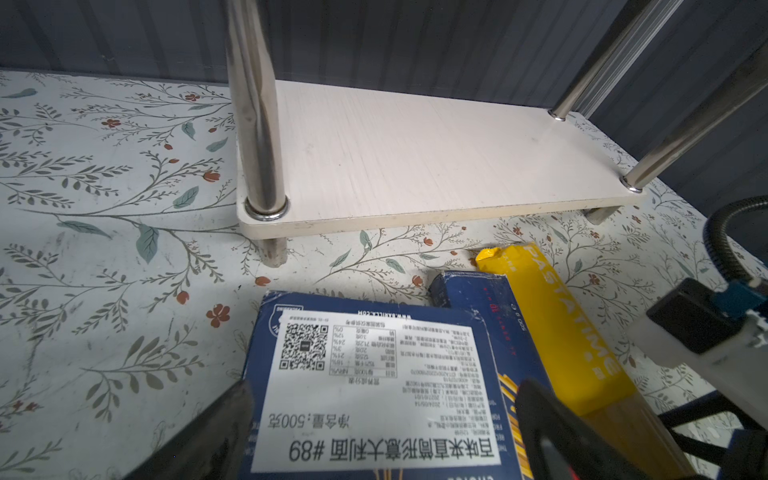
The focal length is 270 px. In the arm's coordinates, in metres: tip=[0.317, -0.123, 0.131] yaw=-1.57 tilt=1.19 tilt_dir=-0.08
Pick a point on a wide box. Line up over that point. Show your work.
Wide box: pixel (374, 374)
Going straight down, the gripper lands at: (362, 420)
Gap right in the image ≈ 0.005 m
Gap up in the image ≈ 0.018 m
Image right, in the arm's axes = (cos(yaw), sin(yaw)) = (cos(-1.57), sin(-1.57)) = (0.001, -1.000)
Image up, in the arm's axes = (-sin(yaw), cos(yaw)) = (1.000, 0.001)
Move = gap right * image right + gap up * image up = 0.005 * (0.001, -1.000) + 0.018 * (1.000, 0.001) = (0.018, -0.005) m
New position = tip + move = (0.317, -0.123) + (0.018, -0.005) = (0.335, -0.128) m
Length of the move = sqrt(0.018^2 + (-0.005)^2) = 0.019 m
Already lined up (within 0.02 m)? 0.019 < 0.02, so yes
